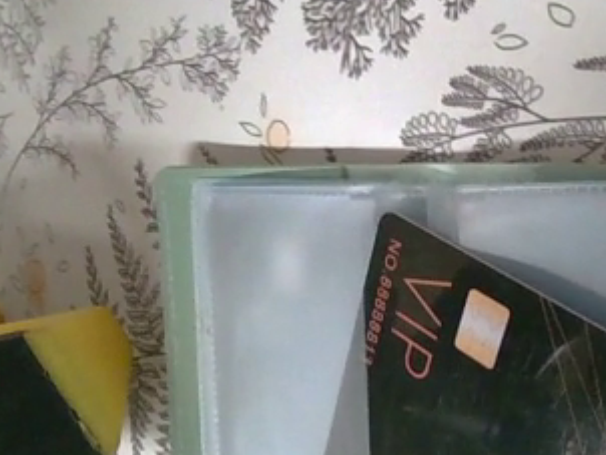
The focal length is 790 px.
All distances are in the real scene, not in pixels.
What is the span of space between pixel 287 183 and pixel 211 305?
0.040 m

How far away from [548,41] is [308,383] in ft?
0.273

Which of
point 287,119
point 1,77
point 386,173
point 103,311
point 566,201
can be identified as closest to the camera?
point 566,201

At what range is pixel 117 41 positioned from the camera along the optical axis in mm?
223

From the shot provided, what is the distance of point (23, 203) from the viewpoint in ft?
0.888

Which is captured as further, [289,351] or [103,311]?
[103,311]

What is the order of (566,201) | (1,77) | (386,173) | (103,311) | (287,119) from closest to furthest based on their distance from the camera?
(566,201), (386,173), (287,119), (103,311), (1,77)

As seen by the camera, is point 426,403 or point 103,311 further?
point 103,311

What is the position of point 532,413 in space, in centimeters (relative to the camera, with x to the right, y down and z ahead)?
(3.6, 3.0, 12.0)

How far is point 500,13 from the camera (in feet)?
0.434

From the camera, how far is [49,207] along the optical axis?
25.7 centimetres

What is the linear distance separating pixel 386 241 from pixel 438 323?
18 mm

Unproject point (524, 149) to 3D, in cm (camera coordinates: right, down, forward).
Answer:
(3.8, -1.3, 13.0)

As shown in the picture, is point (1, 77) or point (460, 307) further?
point (1, 77)

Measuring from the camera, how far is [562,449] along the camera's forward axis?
11.6cm

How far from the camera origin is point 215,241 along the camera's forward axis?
0.607 ft

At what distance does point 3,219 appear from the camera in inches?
11.09

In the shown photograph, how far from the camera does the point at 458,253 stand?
0.425 feet

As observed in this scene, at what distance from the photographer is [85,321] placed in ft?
0.638

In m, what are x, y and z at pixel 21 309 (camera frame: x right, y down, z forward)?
(-0.091, 0.027, 0.276)

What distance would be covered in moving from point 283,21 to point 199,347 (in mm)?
78

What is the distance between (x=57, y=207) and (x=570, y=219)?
17.8 cm

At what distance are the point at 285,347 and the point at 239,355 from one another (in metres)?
0.017
